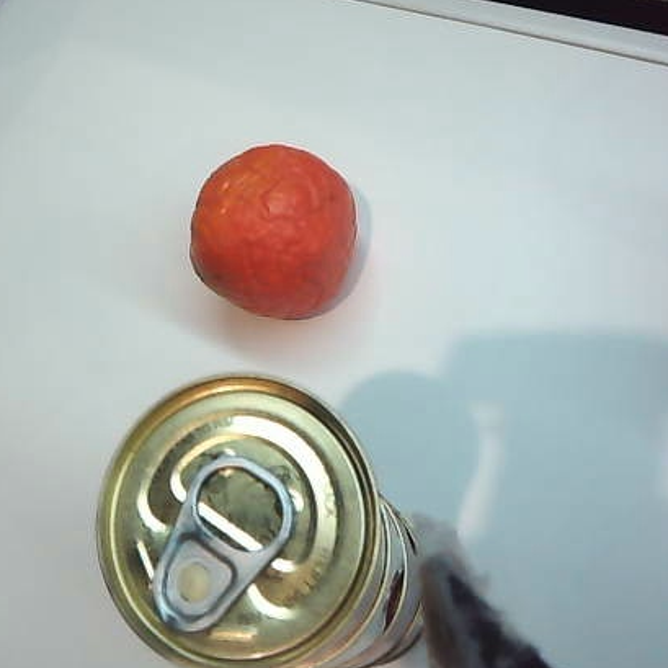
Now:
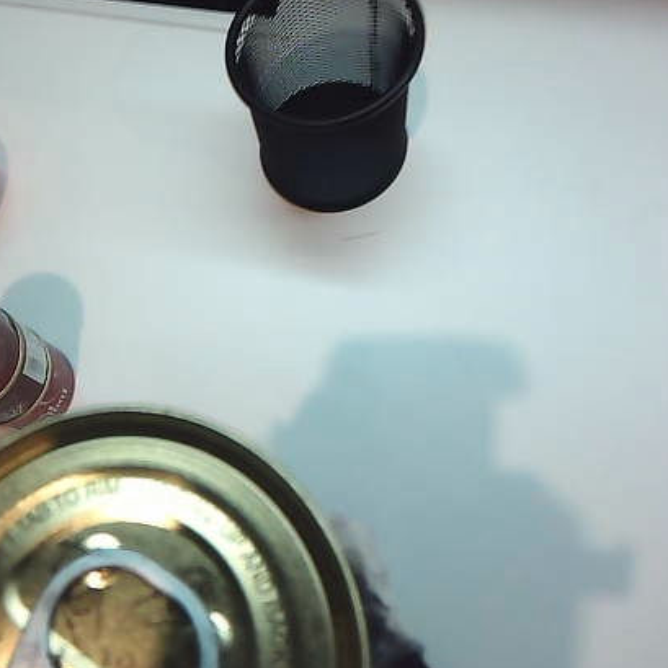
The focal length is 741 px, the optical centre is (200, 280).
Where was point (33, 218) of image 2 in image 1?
[400, 314]
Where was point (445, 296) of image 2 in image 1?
out of view
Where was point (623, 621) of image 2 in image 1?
out of view
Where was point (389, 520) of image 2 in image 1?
out of view
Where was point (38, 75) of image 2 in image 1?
[427, 109]
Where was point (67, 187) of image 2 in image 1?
[457, 279]
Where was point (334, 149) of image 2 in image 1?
out of view
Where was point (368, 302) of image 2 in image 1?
out of view
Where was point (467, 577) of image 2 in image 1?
out of view
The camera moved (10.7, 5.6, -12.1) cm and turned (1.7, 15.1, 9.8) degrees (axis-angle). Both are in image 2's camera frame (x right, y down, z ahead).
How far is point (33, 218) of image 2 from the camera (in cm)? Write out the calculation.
Same point in image 1: (400, 314)
Lens distortion: small
Corrected for the turn = (400, 314) rotated by (-1.7, -15.1, -9.8) degrees = (206, 317)
Shift in x = 206 - 33 = 173 px
Pixels from centre = 206 - 200 = 6 px
Depth = (focal length × move right - pixels from centre × move ahead) / shift = (741 × 10.7 - 6 × (-12.1)) / 173 = (7928.7 - (-72.6)) / 173 = 8001.3 / 173 = 46.3 cm
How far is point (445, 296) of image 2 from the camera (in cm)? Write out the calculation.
Same point in image 1: out of view, so can't triangulate
Depth ≈ 39.0 cm
